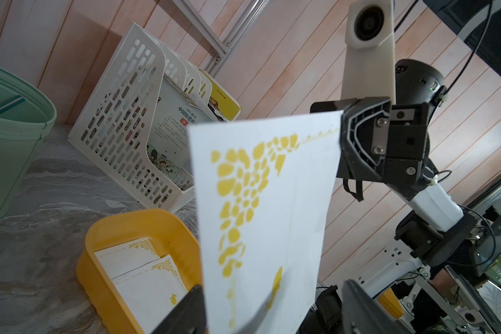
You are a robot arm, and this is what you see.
Measured only along the gripper's pointing direction, how far away from the fingertips is the mustard-yellow storage box at (90, 272) (cm)? No need to be exact. 11 cm along the approach axis.
The gripper needs to line up with the mustard-yellow storage box at (90, 272); what side-to-side move does that take (cm)? No need to be exact. 23 cm to the left, approximately.
